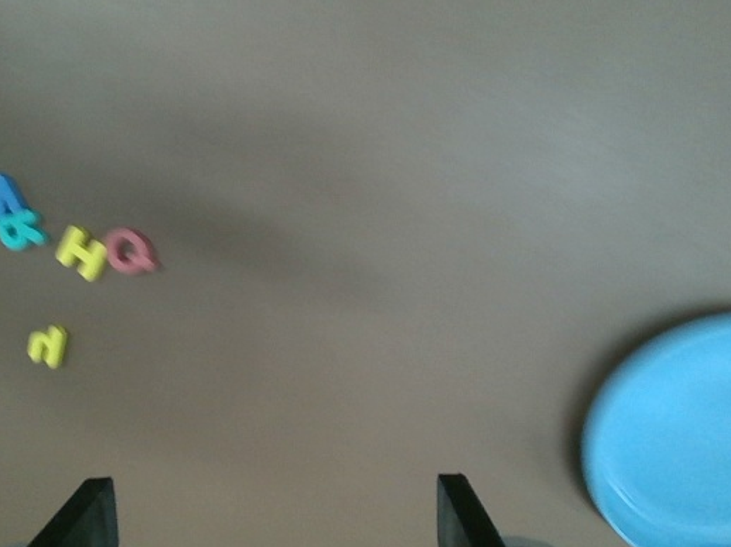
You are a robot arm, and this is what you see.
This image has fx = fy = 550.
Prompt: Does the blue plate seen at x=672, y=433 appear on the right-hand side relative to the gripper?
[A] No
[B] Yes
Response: [B] Yes

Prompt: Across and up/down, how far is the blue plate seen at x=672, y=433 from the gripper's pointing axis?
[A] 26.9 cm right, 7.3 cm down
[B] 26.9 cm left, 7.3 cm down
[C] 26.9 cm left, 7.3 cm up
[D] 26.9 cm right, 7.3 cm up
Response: [A] 26.9 cm right, 7.3 cm down

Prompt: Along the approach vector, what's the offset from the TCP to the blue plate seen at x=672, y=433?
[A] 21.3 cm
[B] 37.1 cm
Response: [A] 21.3 cm

